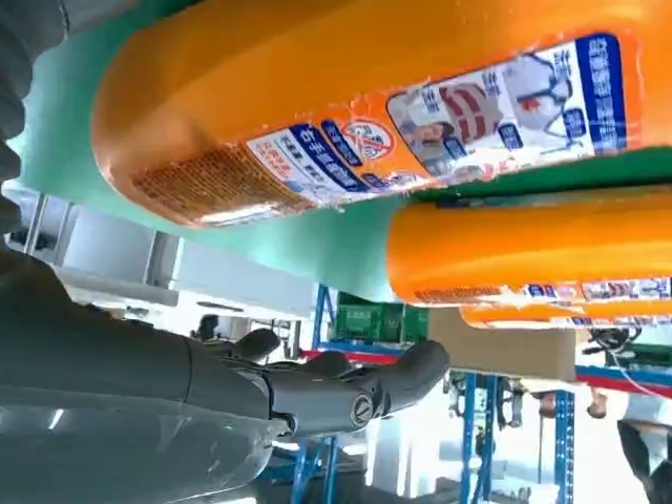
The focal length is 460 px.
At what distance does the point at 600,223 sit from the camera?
0.26 metres

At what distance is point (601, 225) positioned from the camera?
0.842 ft

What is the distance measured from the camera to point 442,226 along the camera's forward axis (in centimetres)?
30.9

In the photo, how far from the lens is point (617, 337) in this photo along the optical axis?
74.1 cm

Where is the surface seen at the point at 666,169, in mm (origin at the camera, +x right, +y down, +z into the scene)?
(181, -45, 249)

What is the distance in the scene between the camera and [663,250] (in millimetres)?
243

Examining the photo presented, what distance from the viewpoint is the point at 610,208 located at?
0.26 metres

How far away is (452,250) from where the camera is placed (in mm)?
302

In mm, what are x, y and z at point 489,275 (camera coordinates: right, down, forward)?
(99, 15, 294)

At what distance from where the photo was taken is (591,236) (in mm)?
258

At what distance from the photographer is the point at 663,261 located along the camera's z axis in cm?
24.5

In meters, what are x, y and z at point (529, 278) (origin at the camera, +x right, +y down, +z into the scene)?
(0.121, 0.017, 0.284)
